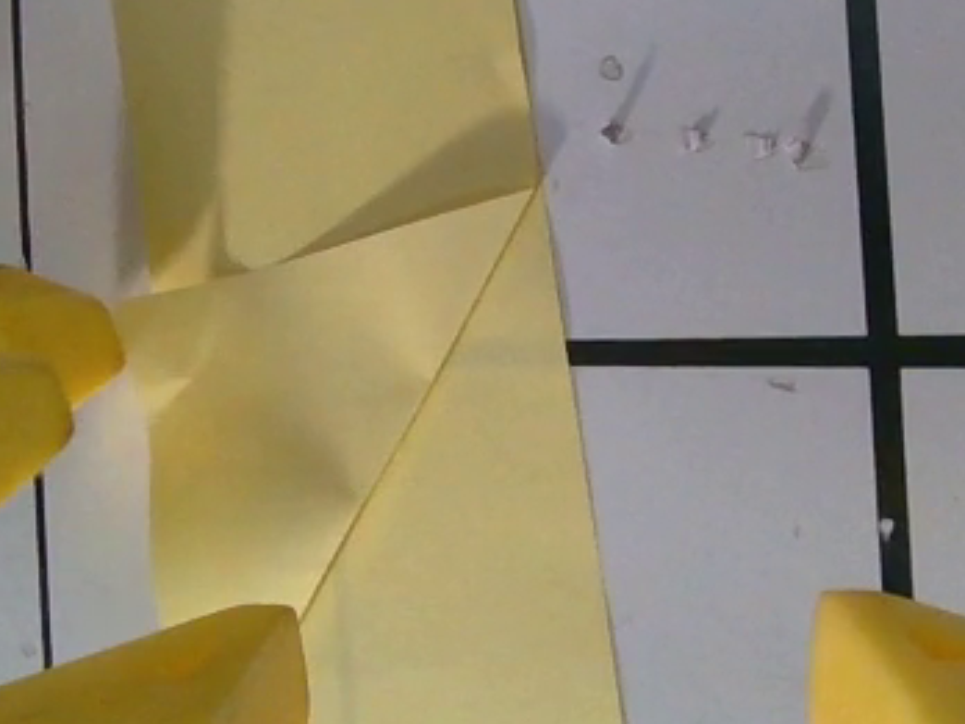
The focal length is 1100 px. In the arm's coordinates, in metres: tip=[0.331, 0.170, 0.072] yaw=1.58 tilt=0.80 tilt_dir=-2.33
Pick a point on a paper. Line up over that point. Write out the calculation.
Paper: at (345, 350)
Going straight down, the gripper lands at: (826, 534)
Gap right in the image ≈ -0.087 m
Gap up in the image ≈ 0.024 m
Image right, in the arm's axes = (cos(yaw), sin(yaw)) = (cos(1.58), sin(1.58)) = (-0.009, 1.000)
Image up, in the arm's axes = (-sin(yaw), cos(yaw)) = (-1.000, -0.009)
Move = gap right * image right + gap up * image up = -0.087 * (-0.009, 1.000) + 0.024 * (-1.000, -0.009) = (-0.023, -0.087) m
Goal = tip + move = (0.331, 0.170) + (-0.023, -0.087) = (0.308, 0.083) m
Distance to move = sqrt((-0.023)^2 + (-0.087)^2) = 0.090 m
Lined up to begin with (within 0.02 m)? 0.090 >= 0.02, so no
